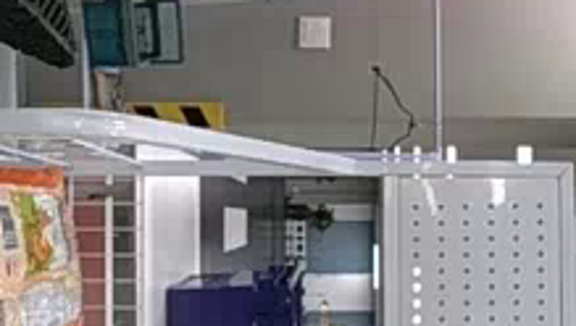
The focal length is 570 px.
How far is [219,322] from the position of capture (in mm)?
1396

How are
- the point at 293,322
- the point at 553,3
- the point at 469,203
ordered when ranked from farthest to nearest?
1. the point at 553,3
2. the point at 293,322
3. the point at 469,203

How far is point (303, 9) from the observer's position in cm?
235.0

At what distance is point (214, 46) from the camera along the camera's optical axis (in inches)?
93.21

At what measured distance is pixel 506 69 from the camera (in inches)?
89.06

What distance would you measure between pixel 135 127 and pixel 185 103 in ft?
6.71

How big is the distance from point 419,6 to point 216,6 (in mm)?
814

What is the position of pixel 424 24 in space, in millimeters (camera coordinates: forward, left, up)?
(2314, -547, 547)

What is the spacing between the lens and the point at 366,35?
7.624ft

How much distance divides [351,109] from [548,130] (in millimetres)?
911

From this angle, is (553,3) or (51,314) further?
(553,3)

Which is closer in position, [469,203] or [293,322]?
[469,203]

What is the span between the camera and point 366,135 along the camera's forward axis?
241.0 cm

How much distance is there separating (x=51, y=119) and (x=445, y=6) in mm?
2223

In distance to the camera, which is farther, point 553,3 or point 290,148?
point 553,3

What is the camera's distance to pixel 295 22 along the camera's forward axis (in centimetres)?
234.8

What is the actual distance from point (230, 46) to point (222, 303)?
1.27m

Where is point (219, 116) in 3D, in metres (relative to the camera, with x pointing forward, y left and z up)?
(2.334, 0.273, 0.181)

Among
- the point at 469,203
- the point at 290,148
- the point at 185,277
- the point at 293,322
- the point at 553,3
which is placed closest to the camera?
the point at 290,148

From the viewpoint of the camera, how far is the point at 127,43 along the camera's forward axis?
185.2cm

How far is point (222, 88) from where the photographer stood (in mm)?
2356

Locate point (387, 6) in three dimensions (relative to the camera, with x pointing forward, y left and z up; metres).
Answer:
(2.331, -0.401, 0.622)

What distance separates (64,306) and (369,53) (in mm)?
1972
